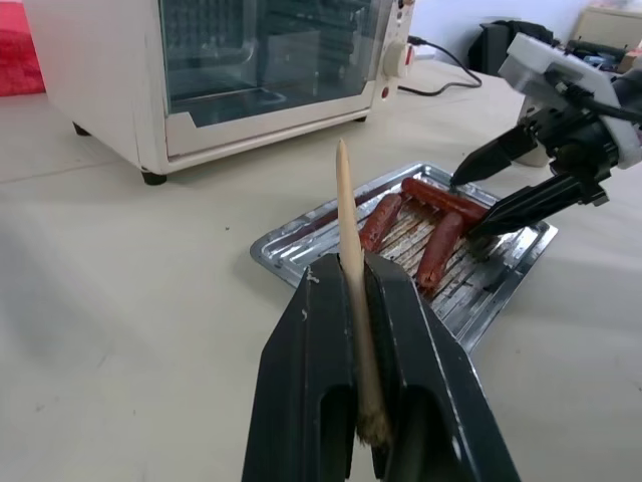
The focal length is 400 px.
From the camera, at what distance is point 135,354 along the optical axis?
0.184 meters

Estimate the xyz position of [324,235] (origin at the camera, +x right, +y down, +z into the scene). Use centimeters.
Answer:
(0.4, -0.5, 27.2)

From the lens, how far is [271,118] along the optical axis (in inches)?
14.41

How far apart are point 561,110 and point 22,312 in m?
0.334

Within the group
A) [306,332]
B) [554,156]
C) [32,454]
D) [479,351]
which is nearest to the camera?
[306,332]

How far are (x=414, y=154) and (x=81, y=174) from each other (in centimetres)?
30.4

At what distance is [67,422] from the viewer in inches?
6.11

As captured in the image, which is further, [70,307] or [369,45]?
[369,45]

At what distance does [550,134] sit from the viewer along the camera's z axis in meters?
0.256

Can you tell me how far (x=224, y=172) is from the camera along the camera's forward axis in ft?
1.101

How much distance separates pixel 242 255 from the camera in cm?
24.7

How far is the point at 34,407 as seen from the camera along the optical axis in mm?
159

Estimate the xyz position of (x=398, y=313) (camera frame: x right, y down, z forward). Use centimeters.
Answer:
(1.4, 1.2, 6.9)

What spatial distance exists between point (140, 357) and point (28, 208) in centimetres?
16.8

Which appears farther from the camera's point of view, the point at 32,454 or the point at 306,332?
the point at 32,454

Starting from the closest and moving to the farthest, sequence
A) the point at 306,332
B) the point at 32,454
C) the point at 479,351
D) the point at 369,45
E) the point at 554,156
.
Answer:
1. the point at 306,332
2. the point at 32,454
3. the point at 479,351
4. the point at 554,156
5. the point at 369,45

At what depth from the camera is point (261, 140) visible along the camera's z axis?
363 mm

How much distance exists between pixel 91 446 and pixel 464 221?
25.7 cm

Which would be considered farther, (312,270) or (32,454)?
(32,454)

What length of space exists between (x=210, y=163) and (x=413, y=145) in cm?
21.5

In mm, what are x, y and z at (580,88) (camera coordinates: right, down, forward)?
(159, -94, 235)

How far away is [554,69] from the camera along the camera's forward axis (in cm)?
23.3
